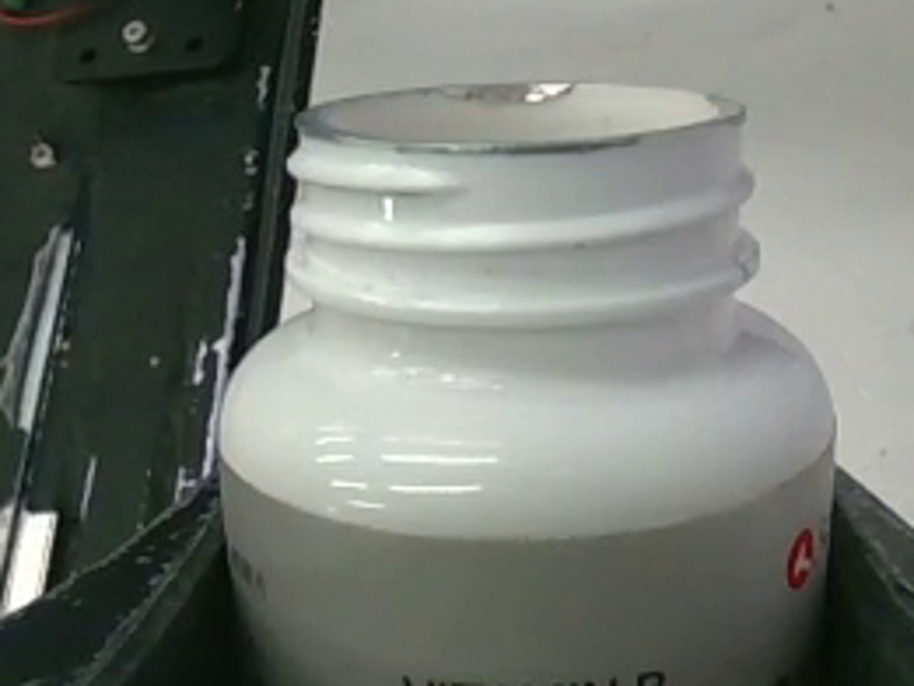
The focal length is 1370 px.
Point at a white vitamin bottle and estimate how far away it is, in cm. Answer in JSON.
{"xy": [530, 467], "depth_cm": 9.1}
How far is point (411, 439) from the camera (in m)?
0.093
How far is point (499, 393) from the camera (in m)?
0.093
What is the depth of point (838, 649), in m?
0.111
